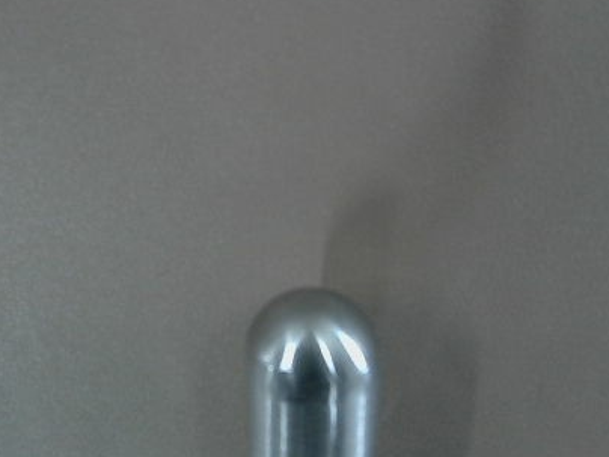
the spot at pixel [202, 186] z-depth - 5.5 inches
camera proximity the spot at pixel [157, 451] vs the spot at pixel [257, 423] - The spot at pixel [257, 423]
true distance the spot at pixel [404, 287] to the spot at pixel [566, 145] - 1.6 inches
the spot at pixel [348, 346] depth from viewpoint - 5.3 inches
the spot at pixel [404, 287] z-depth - 5.8 inches
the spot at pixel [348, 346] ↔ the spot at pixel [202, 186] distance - 1.7 inches
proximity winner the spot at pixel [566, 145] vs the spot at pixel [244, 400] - The spot at pixel [566, 145]
